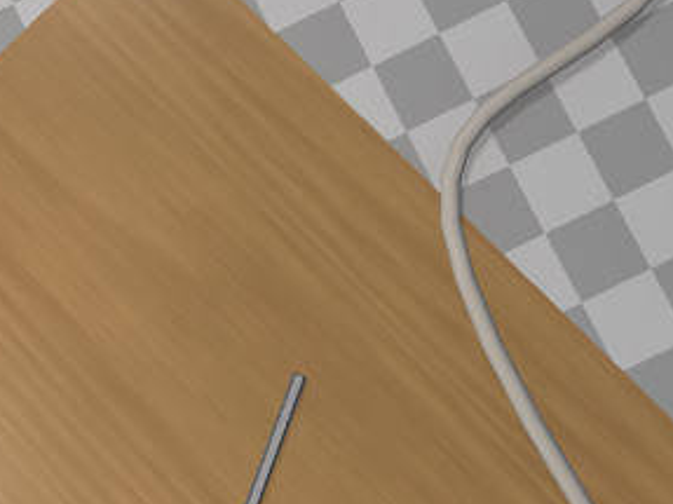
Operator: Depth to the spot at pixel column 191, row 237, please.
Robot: 26.6 cm
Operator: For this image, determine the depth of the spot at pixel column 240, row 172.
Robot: 26.8 cm
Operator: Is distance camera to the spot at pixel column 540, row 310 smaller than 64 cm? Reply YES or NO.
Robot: YES
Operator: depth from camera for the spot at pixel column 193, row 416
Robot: 26.4 cm
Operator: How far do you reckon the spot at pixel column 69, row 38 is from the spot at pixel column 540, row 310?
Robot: 15.7 cm
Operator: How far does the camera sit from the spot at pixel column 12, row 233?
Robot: 26.4 cm
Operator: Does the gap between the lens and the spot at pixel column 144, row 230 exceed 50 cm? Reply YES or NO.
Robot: NO
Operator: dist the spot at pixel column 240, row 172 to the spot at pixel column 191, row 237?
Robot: 2.4 cm
